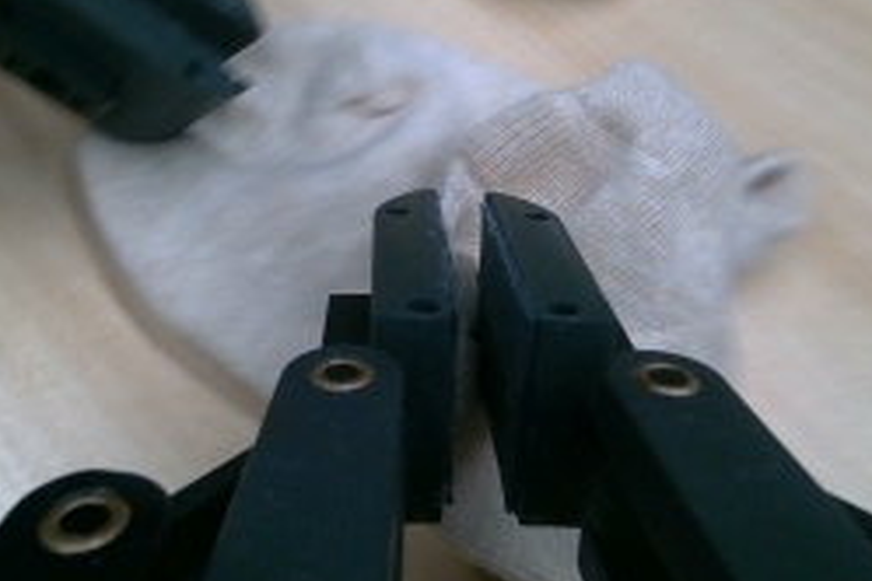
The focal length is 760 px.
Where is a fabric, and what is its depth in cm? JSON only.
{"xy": [376, 117], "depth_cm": 12.3}
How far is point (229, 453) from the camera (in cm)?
11.2
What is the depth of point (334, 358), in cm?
7.1
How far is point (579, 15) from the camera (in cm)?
16.7
